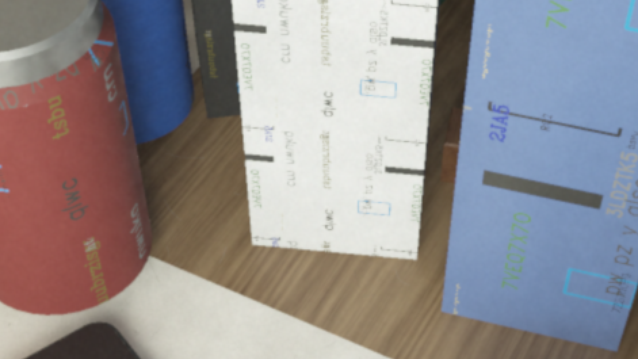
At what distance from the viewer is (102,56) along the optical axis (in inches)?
16.35

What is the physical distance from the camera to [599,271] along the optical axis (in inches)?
17.29

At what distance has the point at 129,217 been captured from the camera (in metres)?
0.470

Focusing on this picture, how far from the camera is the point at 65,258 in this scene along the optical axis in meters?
0.457

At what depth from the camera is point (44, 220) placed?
1.443 feet

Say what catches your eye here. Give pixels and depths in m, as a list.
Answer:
- box (581,90): 0.380 m
- jar (27,121): 0.404 m

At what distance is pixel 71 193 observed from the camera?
0.435 metres

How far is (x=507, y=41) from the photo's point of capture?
37.5 cm
